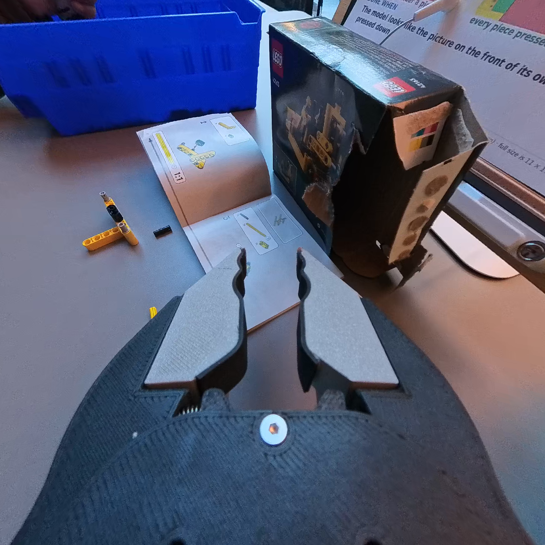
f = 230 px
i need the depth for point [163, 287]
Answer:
roughly 189 mm
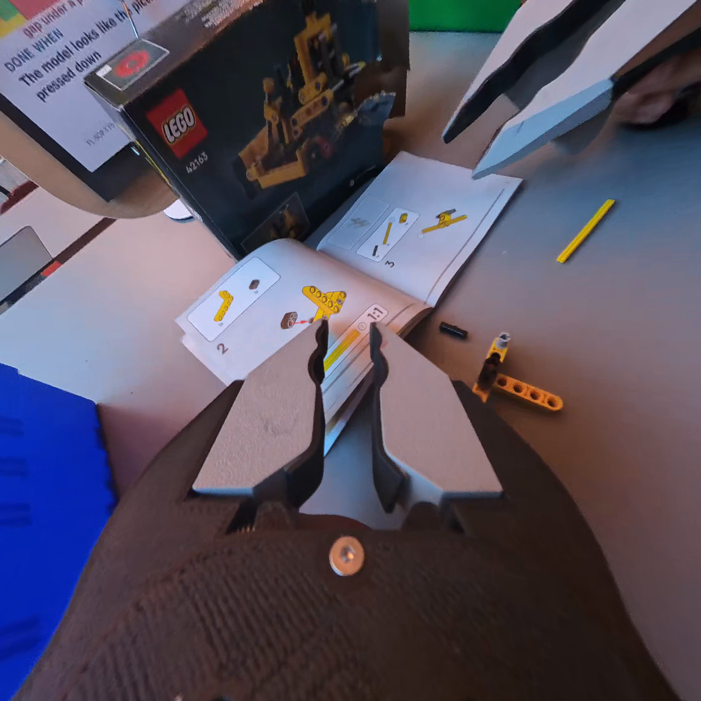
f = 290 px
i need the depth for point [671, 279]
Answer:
roughly 162 mm
